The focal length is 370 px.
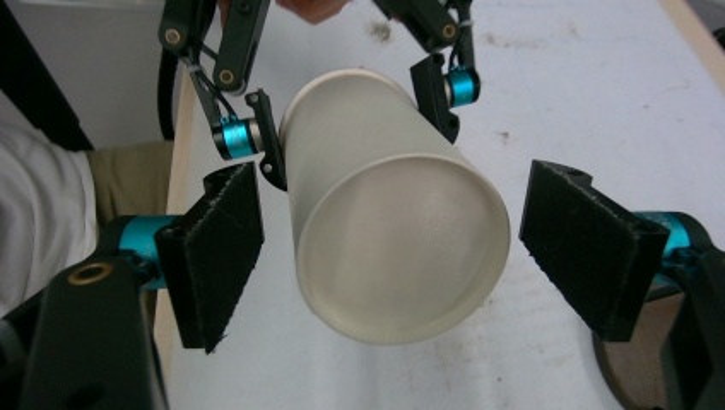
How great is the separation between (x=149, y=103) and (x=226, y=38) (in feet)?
3.539

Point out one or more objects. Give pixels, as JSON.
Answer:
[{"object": "cup", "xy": [385, 222]}]

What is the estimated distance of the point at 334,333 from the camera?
0.233 meters

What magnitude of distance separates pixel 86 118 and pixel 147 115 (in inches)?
6.27

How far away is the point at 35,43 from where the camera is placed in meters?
1.098

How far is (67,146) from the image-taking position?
46.2 centimetres

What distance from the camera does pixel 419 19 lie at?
0.479ft

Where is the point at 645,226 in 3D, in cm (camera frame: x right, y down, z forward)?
(5.1, 0.4, 6.7)

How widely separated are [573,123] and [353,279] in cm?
32.5

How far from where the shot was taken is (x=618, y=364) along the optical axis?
23.2 centimetres

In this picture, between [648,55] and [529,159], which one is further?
[648,55]

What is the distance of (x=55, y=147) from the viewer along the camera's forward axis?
0.354 m

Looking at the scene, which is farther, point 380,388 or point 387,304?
point 380,388

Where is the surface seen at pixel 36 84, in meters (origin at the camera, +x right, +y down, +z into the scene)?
(-0.347, -0.128, 0.393)

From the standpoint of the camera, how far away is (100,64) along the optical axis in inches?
42.68

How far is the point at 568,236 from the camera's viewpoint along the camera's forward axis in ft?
0.265

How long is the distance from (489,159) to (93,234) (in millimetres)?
338
